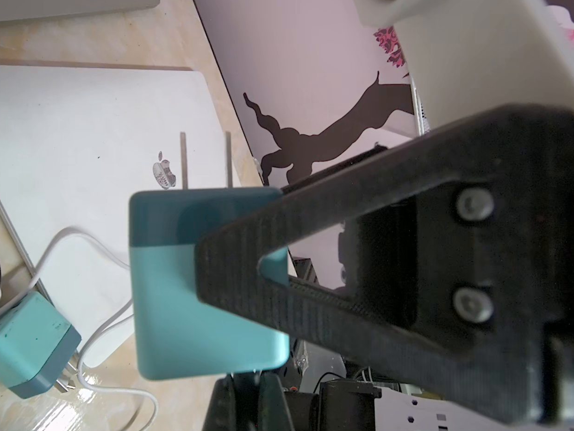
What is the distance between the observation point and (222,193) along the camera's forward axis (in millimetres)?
81

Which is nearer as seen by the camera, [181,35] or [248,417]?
[248,417]

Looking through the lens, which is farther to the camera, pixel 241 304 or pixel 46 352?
pixel 46 352

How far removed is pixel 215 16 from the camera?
0.555 meters

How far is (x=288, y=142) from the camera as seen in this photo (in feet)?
2.058

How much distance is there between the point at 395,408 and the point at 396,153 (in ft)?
1.306

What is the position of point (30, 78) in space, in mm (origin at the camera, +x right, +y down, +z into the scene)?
(-194, -97, 211)

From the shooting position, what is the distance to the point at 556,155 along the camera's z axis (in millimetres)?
66

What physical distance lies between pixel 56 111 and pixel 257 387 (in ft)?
0.837

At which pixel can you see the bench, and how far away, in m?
(24, 416), 0.176 m

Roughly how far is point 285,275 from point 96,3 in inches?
13.32

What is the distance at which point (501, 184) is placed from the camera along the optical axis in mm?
67

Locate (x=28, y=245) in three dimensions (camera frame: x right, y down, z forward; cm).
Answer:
(-17.7, 1.9, 18.9)

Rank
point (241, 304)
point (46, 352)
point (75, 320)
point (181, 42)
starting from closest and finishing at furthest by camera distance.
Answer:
point (241, 304)
point (46, 352)
point (75, 320)
point (181, 42)

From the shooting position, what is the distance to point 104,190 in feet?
0.825

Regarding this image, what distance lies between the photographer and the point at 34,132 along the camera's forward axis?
206 millimetres

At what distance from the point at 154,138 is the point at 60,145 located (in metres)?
0.109

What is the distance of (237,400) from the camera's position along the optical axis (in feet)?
0.267

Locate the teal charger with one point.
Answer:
(179, 301)
